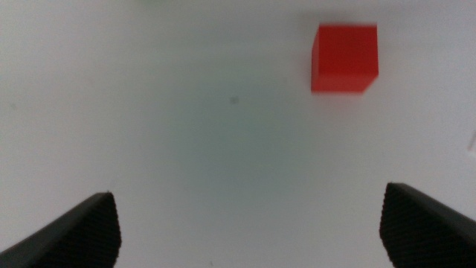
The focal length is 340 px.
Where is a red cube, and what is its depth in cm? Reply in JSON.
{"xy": [343, 58], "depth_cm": 28.1}
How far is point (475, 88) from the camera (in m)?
0.32
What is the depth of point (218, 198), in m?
0.33
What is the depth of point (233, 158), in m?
0.33
